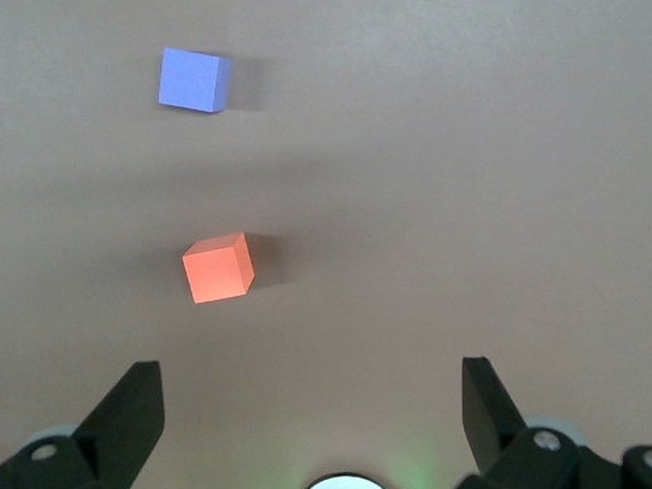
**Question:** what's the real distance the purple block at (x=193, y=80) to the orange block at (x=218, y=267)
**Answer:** 21.5 centimetres

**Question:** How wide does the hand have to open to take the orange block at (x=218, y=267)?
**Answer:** 7.9 centimetres

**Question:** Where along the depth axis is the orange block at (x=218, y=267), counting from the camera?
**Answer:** 59.6 centimetres

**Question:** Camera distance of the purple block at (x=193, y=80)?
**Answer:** 55.4 centimetres

